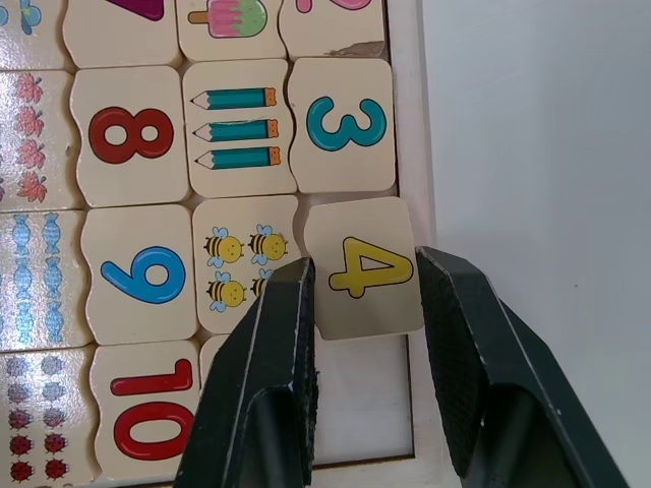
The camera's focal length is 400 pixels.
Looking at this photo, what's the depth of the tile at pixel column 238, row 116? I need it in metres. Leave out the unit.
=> 0.103
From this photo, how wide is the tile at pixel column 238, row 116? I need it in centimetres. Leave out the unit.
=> 2.8
